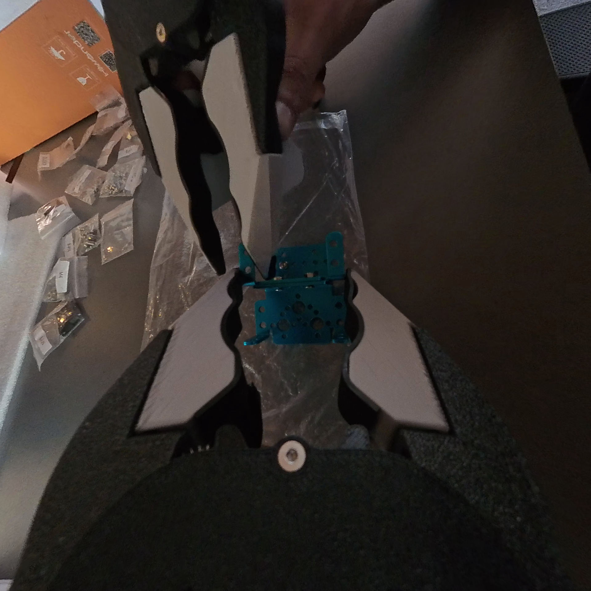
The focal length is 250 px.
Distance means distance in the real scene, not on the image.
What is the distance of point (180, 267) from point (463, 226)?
0.20 m

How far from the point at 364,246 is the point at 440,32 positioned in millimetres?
185

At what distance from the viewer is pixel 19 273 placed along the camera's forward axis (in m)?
0.26

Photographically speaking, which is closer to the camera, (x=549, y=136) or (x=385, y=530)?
(x=385, y=530)

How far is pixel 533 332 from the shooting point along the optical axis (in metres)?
0.12

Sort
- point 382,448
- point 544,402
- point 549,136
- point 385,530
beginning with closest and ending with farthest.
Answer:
point 385,530 → point 382,448 → point 544,402 → point 549,136

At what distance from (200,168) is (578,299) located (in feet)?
0.69

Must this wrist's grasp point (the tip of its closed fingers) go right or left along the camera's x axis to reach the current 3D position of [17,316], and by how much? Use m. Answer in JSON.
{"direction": "left", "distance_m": 0.273}

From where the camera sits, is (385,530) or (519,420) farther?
(519,420)

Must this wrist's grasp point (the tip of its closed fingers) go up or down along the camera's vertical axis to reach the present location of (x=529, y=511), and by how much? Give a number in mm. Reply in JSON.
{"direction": "down", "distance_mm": 56}

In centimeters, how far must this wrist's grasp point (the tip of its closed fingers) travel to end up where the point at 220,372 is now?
9.0

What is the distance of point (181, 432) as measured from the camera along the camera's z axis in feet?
0.20

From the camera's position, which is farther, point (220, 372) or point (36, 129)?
point (36, 129)

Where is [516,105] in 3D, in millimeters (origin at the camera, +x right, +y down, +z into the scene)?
(140, -120, 157)

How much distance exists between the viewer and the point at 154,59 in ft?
0.38

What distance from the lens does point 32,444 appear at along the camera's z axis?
19.8cm

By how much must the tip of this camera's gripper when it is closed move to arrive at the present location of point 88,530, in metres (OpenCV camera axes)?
(-0.037, 0.056, -0.108)

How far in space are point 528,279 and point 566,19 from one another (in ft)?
1.05

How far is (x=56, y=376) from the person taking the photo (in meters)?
0.21

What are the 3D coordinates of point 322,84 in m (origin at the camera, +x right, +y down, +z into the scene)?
(0.021, -0.165, 0.194)

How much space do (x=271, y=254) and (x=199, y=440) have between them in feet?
0.31

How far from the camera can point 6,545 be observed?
179 mm

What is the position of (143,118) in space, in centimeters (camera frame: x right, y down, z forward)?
(-8.2, -9.5, 13.3)

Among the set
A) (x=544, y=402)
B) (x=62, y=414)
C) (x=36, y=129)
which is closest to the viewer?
(x=544, y=402)

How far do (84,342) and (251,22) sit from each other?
0.25 metres

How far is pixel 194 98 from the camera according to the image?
0.446ft

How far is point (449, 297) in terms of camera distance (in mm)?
139
